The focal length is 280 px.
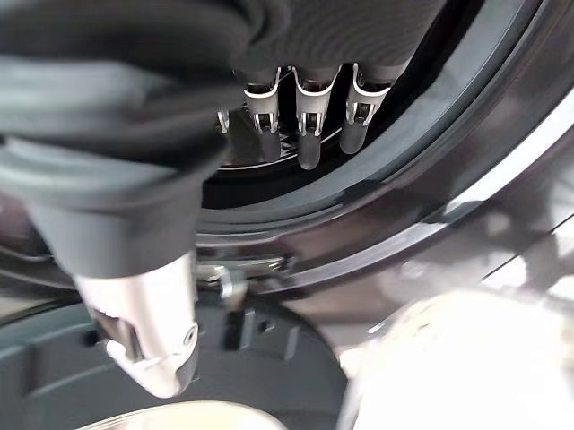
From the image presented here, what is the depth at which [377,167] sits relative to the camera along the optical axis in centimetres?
21.2

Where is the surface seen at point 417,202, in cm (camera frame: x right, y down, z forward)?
(11.0, -2.0, 21.6)

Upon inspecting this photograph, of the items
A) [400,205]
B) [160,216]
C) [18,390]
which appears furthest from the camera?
[400,205]

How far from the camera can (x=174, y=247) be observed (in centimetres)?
7.2

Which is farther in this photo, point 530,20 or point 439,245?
point 439,245

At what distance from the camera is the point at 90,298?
7.2 cm

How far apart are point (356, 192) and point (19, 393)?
24.3cm

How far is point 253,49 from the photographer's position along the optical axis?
0.218 feet

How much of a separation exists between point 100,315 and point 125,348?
0.013 metres

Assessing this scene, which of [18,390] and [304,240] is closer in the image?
[18,390]

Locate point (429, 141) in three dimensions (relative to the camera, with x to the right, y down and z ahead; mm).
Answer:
(107, -60, 195)

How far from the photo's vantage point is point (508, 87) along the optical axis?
0.563 feet

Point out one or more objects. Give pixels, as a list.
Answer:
- grey door seal (413,134)

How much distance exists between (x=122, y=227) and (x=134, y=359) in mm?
44

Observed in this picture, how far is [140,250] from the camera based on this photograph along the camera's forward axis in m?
0.066

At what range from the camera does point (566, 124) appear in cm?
18.0

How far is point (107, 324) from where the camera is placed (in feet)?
0.247

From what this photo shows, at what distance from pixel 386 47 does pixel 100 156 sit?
0.237 ft
